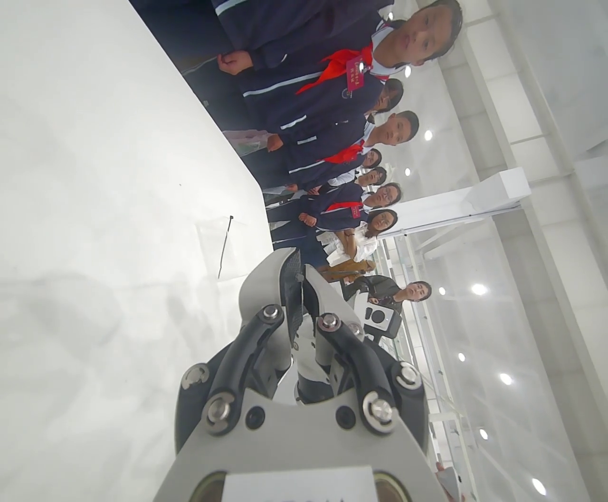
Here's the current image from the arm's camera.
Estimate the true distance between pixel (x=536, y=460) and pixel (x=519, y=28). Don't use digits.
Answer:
four hundred eighty-five centimetres
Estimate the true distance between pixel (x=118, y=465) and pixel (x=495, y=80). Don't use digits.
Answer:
three hundred fifty-five centimetres
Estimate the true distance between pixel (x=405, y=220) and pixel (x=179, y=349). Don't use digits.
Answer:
two hundred seventy-three centimetres
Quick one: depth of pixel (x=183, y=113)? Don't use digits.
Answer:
thirty-four centimetres
